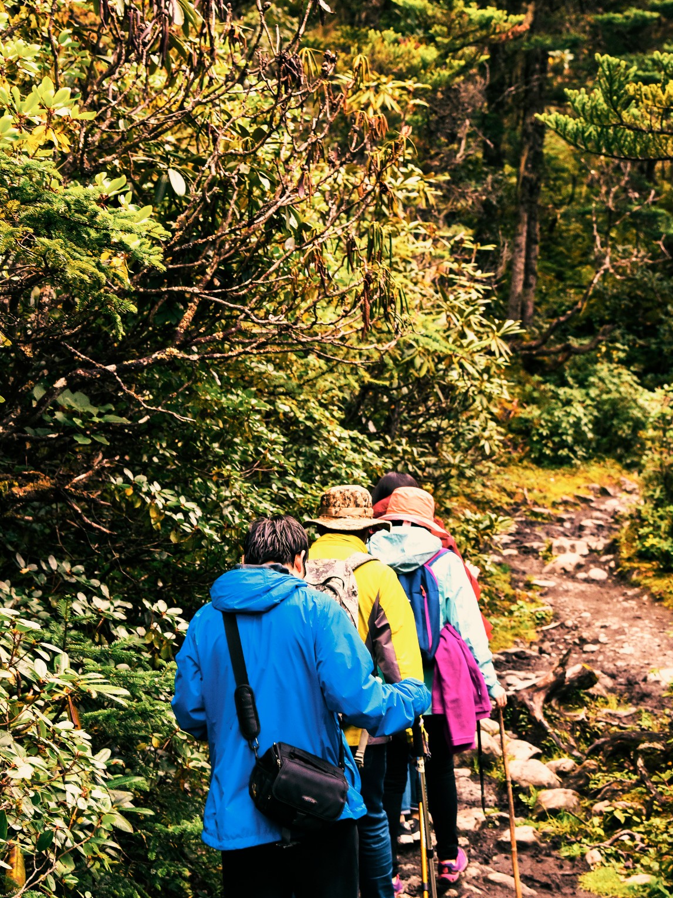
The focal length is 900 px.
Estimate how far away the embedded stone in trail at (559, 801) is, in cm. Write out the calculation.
Endpoints: (535, 801), (580, 800)
Real size ≈ 32.5 cm
Size in the image = √((580 − 535)² + (801 − 800)²) = 45 px
Distance = focal length × real size / size in the image = 900 × 32.5 / 45 = 650.0 cm
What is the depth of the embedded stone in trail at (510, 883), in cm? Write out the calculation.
Endpoints: (487, 873), (537, 893)
Real size ≈ 33.8 cm
Size in the image = √((537 − 487)² + (893 − 873)²) = 54 px
Distance = focal length × real size / size in the image = 900 × 33.8 / 54 = 563.3 cm
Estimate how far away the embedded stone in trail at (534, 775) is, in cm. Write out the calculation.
Endpoints: (511, 778), (560, 779)
Real size ≈ 38.1 cm
Size in the image = √((560 − 511)² + (779 − 778)²) = 49 px
Distance = focal length × real size / size in the image = 900 × 38.1 / 49 = 699.8 cm
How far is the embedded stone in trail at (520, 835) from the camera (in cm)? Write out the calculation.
Endpoints: (499, 835), (538, 836)
Real size ≈ 26.8 cm
Size in the image = √((538 − 499)² + (836 − 835)²) = 39 px
Distance = focal length × real size / size in the image = 900 × 26.8 / 39 = 618.5 cm
